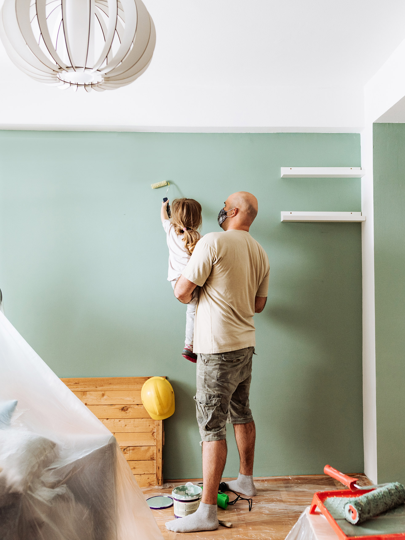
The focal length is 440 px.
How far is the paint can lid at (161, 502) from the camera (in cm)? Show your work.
Opposite edges: (147, 503), (173, 500)
True size ≈ 13.9 cm
Size in pixels = √((173 - 147)² + (503 - 500)²) = 26 px
Distance = focal length · true size / size in pixels = 440 · 13.9 / 26 = 235.2 cm
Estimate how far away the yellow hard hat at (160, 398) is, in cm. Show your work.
Opposite edges: (157, 376), (157, 420)
True size ≈ 24.8 cm
Size in pixels = 420 - 376 = 44 px
Distance = focal length · true size / size in pixels = 440 · 24.8 / 44 = 248.0 cm
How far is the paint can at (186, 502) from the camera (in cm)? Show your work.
Opposite edges: (187, 482), (187, 515)
True size ≈ 16.6 cm
Size in pixels = 515 - 482 = 33 px
Distance = focal length · true size / size in pixels = 440 · 16.6 / 33 = 221.3 cm
